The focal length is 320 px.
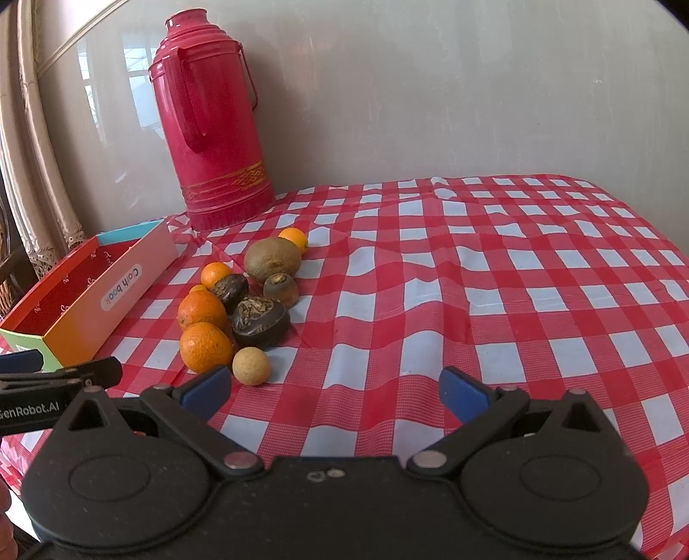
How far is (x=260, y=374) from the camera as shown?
0.673 feet

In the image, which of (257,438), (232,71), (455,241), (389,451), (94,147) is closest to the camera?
(389,451)

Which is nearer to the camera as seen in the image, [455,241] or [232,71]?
[455,241]

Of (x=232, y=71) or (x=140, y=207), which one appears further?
(x=140, y=207)

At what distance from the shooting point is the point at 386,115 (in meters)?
0.487

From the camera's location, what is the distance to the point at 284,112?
1.666 ft

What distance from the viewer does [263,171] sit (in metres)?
0.492

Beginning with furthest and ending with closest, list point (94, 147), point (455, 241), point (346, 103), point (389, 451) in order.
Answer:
point (94, 147), point (346, 103), point (455, 241), point (389, 451)

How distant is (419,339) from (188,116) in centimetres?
39.3

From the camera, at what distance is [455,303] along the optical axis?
233mm

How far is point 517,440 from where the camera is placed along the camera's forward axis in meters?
0.057

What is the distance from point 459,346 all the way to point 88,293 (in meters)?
0.348

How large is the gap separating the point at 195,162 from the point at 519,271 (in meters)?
0.447

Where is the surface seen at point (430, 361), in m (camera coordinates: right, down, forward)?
(0.059, 0.043, 0.191)

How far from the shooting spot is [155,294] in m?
0.347

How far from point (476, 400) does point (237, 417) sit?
0.508 feet

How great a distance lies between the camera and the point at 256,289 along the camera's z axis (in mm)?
310

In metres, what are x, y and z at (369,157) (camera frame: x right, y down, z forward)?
(0.059, -0.240, 0.534)

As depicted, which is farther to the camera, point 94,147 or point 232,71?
point 94,147

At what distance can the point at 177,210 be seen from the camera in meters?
0.649

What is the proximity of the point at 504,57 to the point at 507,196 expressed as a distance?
261mm

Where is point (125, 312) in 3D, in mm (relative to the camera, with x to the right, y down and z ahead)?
(-246, 23, 315)

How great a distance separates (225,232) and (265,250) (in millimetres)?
209
